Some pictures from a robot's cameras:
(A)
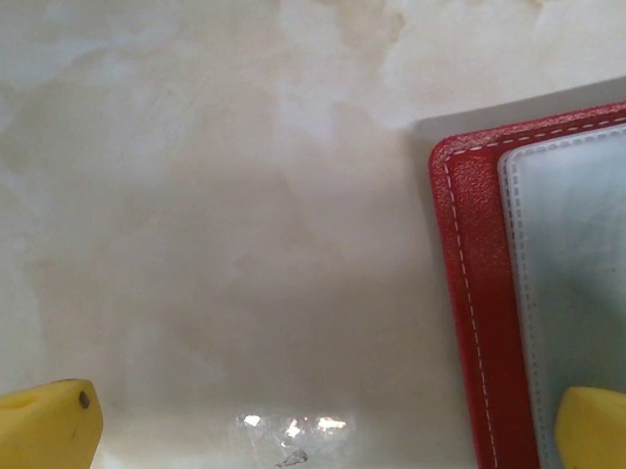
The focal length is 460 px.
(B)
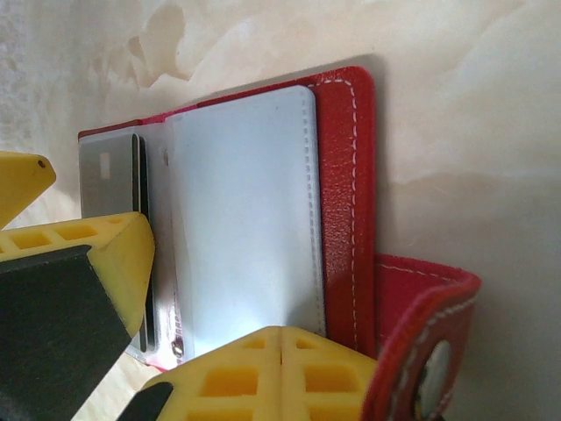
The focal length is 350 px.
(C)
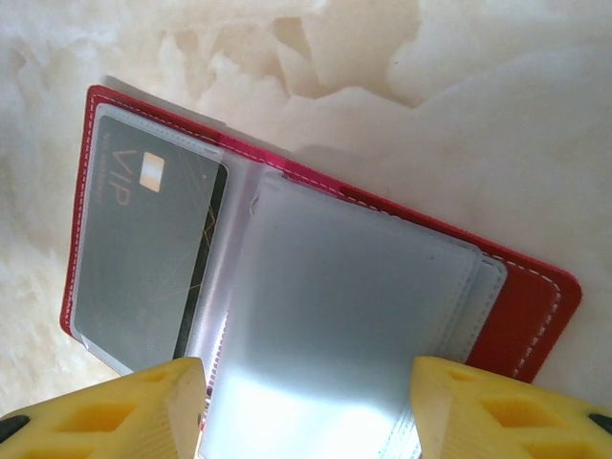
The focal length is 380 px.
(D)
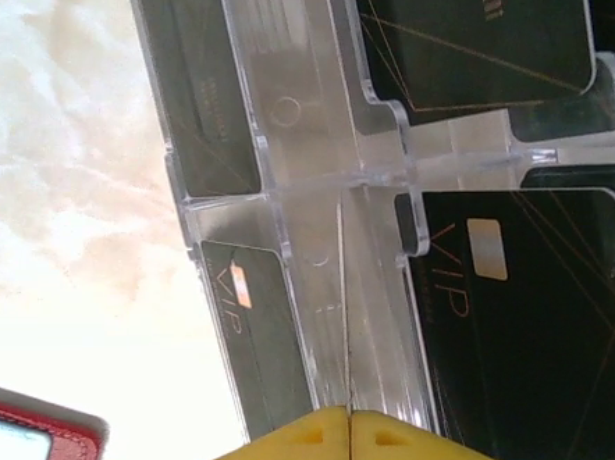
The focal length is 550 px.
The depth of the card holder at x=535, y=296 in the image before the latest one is eight centimetres.
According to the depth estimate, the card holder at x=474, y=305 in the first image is nine centimetres from the camera.
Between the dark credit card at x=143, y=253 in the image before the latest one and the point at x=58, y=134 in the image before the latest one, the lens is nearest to the dark credit card at x=143, y=253 in the image before the latest one.
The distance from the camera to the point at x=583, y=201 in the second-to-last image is eight centimetres.
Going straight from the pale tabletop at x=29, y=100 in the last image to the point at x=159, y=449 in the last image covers eleven centimetres.
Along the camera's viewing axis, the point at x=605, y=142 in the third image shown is seven centimetres out.
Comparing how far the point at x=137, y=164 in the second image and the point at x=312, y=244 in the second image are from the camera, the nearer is the point at x=312, y=244 in the second image.
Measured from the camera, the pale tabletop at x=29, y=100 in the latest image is sixteen centimetres away.
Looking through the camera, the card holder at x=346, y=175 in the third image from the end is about eight centimetres away.
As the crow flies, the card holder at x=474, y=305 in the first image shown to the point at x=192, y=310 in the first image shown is six centimetres.
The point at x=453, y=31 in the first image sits nine centimetres from the camera.
